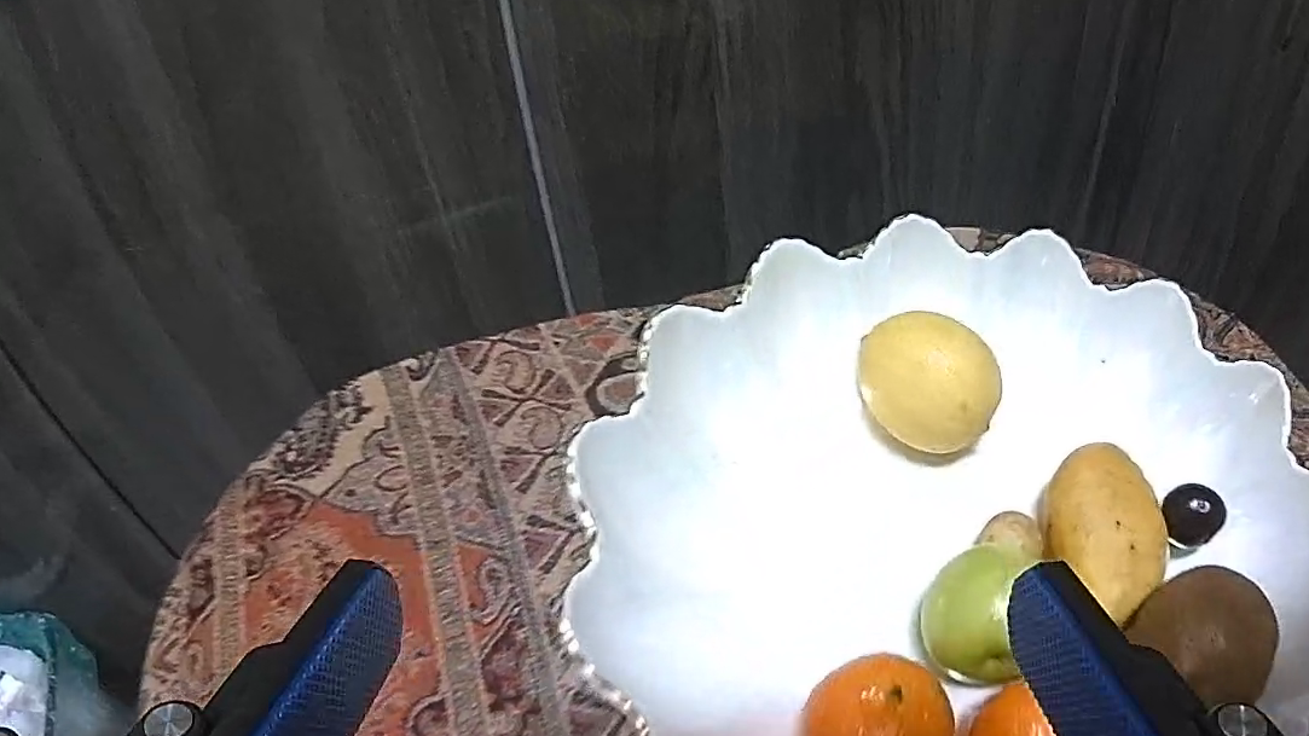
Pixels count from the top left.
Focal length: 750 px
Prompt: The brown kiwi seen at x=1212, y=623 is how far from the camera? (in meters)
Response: around 0.178 m

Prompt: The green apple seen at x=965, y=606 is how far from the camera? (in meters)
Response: around 0.213 m

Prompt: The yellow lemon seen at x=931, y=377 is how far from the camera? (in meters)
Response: around 0.277 m

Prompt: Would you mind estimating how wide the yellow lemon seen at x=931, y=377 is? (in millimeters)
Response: around 60 mm

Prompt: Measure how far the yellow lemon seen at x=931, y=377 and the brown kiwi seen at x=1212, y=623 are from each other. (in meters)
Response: around 0.141 m

